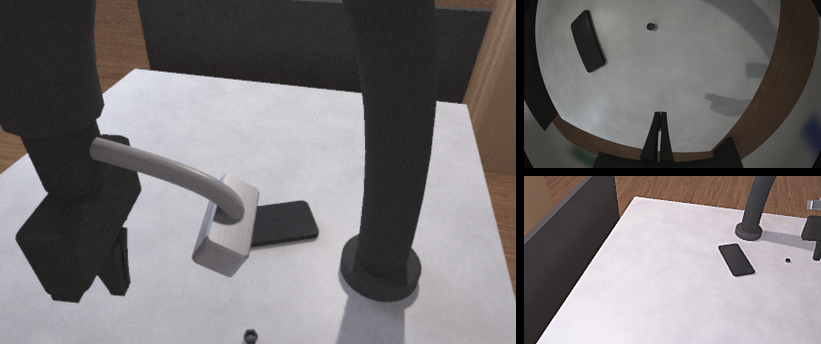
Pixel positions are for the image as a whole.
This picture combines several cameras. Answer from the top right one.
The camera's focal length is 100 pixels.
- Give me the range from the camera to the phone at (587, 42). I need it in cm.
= 15.2
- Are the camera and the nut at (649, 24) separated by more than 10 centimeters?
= yes
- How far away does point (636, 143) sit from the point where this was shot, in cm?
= 35.4
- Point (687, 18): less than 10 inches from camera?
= yes
